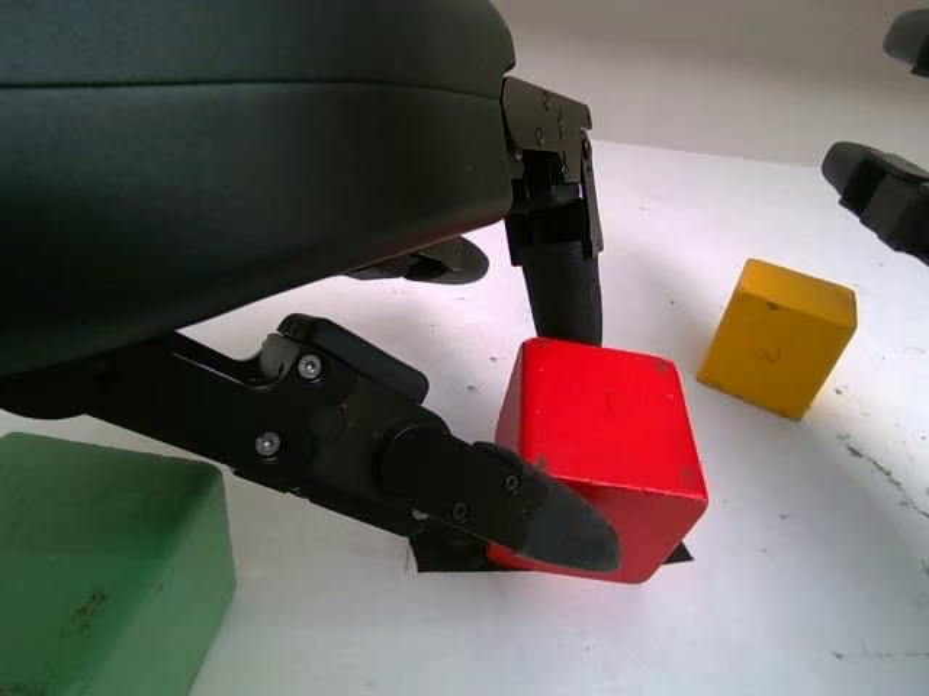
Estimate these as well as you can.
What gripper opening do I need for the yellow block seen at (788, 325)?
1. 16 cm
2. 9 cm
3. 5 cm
3
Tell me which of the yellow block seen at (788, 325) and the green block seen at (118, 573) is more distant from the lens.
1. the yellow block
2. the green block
1
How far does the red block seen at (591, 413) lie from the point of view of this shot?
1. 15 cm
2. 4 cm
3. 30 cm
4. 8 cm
1
